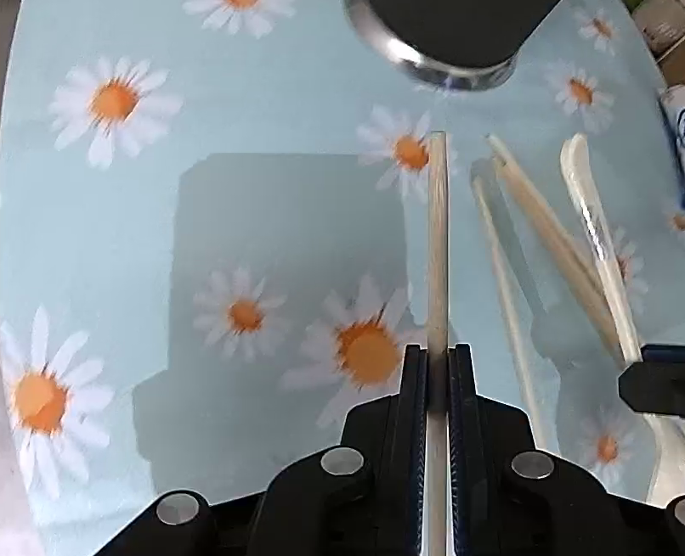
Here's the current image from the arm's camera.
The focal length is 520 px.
Need the closer of the surface at [419, 163] and the surface at [365, 428] to the camera. Tell me briefly. Answer: I'd say the surface at [365, 428].
depth from camera for the surface at [157, 524]
Tell me briefly. Answer: Roughly 0.070 meters from the viewpoint.
I need the actual distance from the surface at [339, 358] to the surface at [157, 524], not the on-screen one. Tell me briefly. Answer: approx 0.146 meters
How much distance separates the camera from the surface at [6, 365]? Tell me briefly. Answer: 0.172 meters.
